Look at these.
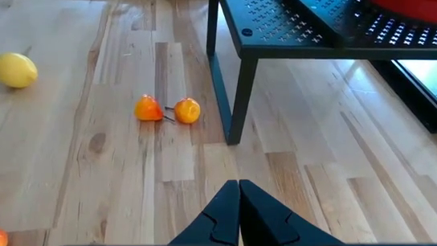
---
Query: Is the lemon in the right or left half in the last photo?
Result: Left
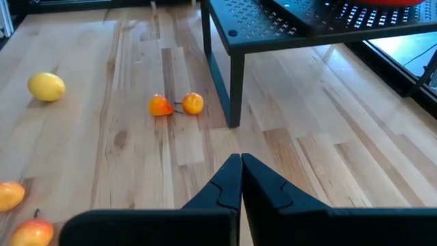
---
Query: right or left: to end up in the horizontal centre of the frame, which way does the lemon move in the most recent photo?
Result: Right
